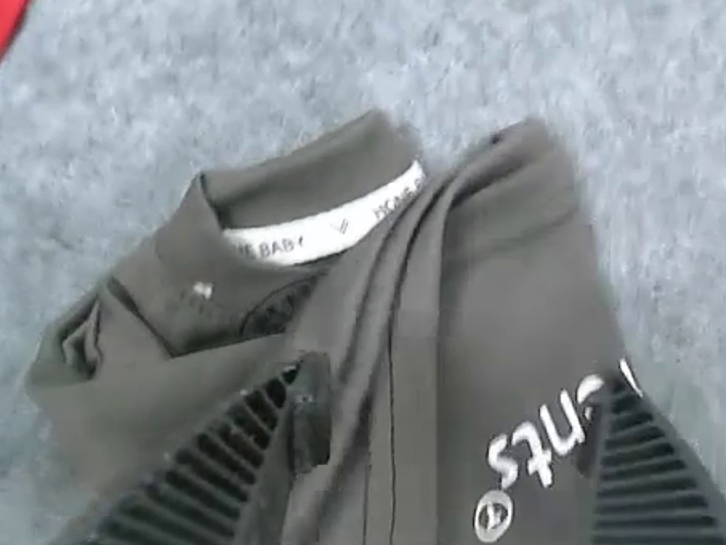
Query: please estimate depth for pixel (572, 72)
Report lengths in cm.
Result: 21.1 cm
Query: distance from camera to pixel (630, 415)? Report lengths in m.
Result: 0.109 m
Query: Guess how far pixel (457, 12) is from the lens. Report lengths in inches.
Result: 8.2 in
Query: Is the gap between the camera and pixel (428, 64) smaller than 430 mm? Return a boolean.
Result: true
